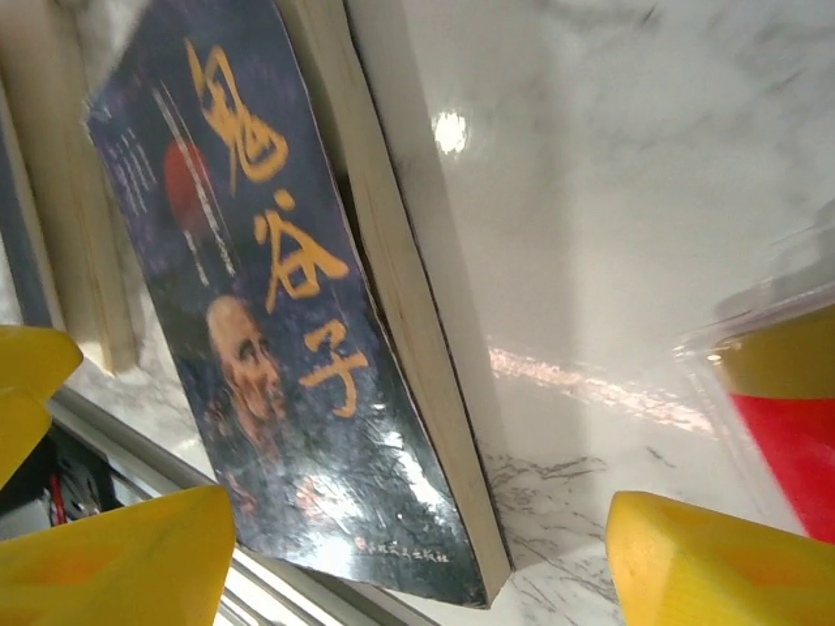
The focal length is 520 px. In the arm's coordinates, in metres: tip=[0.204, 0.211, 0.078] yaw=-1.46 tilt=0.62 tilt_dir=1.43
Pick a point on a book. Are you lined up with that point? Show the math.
Book: pixel (282, 268)
Where the gripper would land if it went straight down: (552, 392)
Error right in the picture ≈ -0.087 m
Error up in the picture ≈ 0.029 m
Picture right, in the arm's axes = (cos(yaw), sin(yaw)) = (cos(-1.46), sin(-1.46)) = (0.111, -0.994)
Picture up, in the arm's axes = (-sin(yaw), cos(yaw)) = (0.994, 0.111)
Move = error right * picture right + error up * picture up = -0.087 * (0.111, -0.994) + 0.029 * (0.994, 0.111) = (0.019, 0.090) m
New position = tip + move = (0.204, 0.211) + (0.019, 0.090) = (0.223, 0.301) m
Distance to move = sqrt(0.019^2 + 0.090^2) = 0.092 m
Lined up (within 0.02 m)? 0.092 >= 0.02, so no
